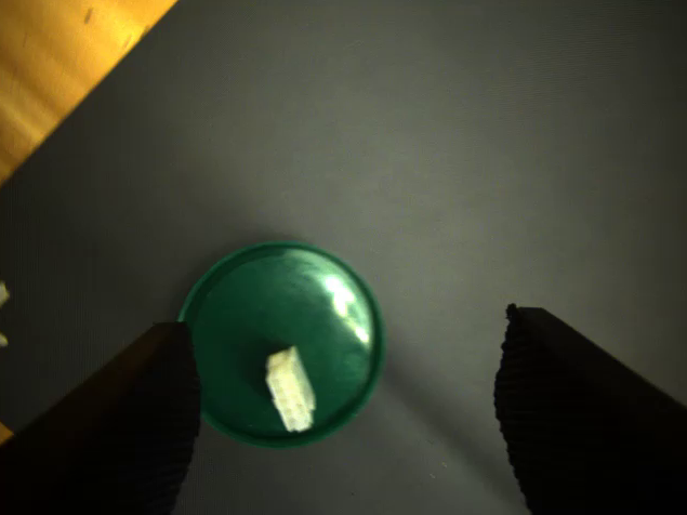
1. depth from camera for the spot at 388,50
Around 26 centimeters.
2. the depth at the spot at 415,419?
The depth is 21 centimeters.
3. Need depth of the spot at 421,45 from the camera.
26 centimeters, roughly.
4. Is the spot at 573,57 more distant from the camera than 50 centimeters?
no
